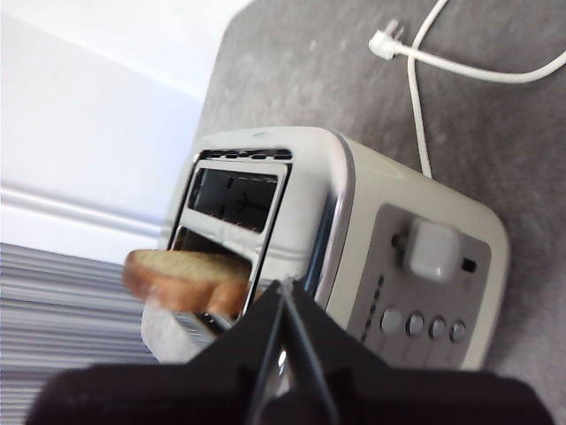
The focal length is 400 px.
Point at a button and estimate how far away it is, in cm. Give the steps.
Location: (415, 324)
Opposite edges: (414, 312), (414, 336)
Size in pixels = 336 - 312 = 24 px
Real size ≈ 1.4 cm
Depth = focal length * real size / size in pixels = 400 * 1.4 / 24 = 23.3 cm
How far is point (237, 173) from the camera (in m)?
0.300
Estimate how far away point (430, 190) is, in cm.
24.0
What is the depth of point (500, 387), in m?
0.056
